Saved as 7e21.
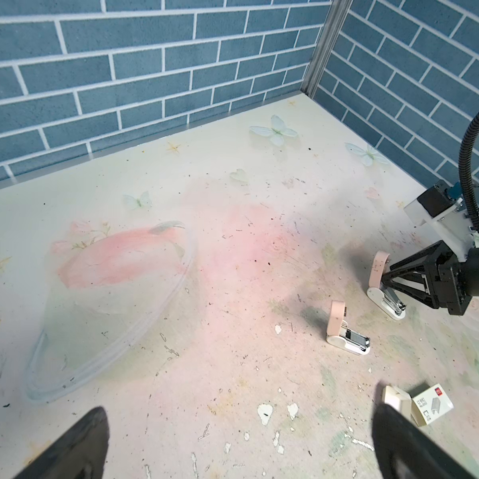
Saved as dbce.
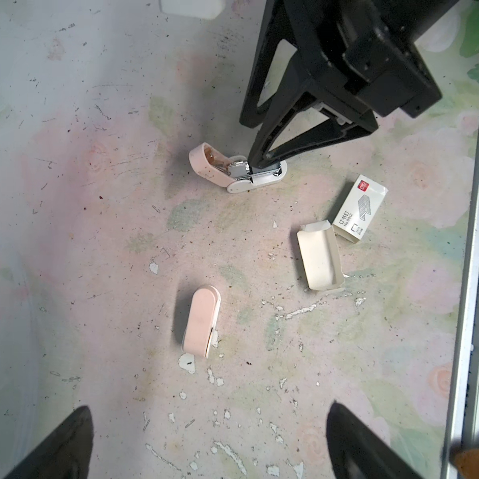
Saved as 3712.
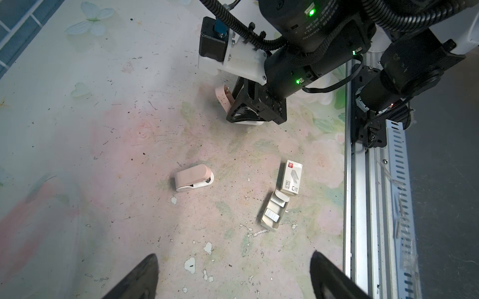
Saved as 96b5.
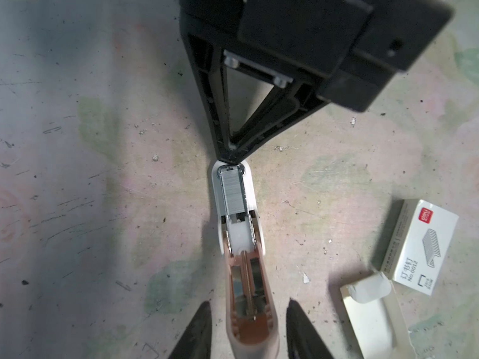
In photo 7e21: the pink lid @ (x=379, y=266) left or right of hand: Right
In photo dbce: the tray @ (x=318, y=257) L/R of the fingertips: Right
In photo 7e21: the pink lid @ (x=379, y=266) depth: 41.4 centimeters
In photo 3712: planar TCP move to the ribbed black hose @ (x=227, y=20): 0.2 centimeters left, then 12.9 centimeters up
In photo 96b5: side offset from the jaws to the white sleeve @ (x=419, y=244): 11.6 centimeters right
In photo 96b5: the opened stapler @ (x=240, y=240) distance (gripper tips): 4.5 centimeters
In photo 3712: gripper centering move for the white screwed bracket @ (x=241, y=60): 1.2 centimeters right, then 10.0 centimeters up
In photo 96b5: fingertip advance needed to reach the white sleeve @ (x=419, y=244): 4.6 centimeters
